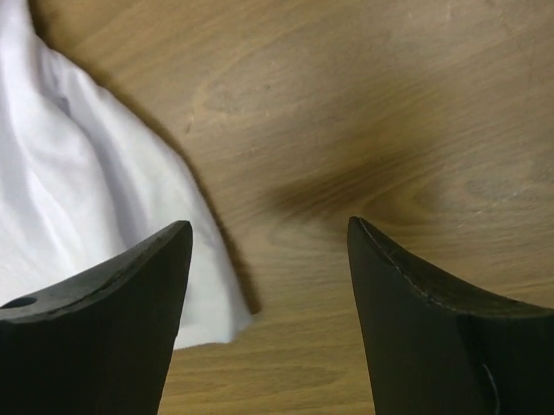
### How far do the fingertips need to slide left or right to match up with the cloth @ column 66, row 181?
Left by 10.3cm.

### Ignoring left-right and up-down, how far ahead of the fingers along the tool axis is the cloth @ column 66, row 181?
About 4.5cm.

